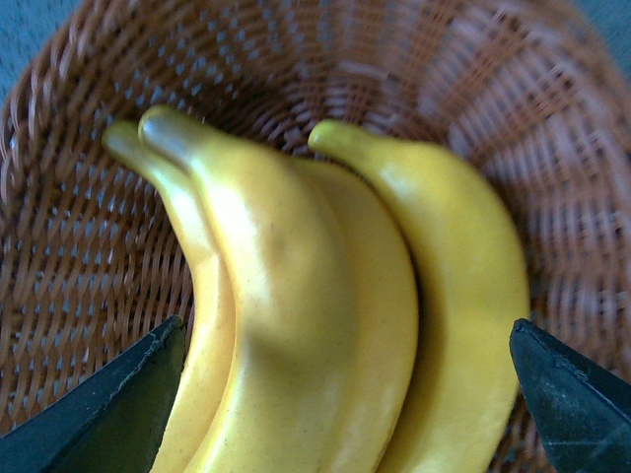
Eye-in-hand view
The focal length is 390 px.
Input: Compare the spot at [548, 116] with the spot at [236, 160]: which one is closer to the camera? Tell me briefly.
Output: That would be the spot at [236, 160].
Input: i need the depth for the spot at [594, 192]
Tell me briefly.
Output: Roughly 5.4 inches.
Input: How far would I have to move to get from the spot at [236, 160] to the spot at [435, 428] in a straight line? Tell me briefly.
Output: Around 4.6 inches.
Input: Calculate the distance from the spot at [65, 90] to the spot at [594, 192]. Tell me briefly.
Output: About 7.6 inches apart.
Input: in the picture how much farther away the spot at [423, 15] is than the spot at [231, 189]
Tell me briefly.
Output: Around 1.1 inches, I think.
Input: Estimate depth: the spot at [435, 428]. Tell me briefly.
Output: 5.5 inches or so.
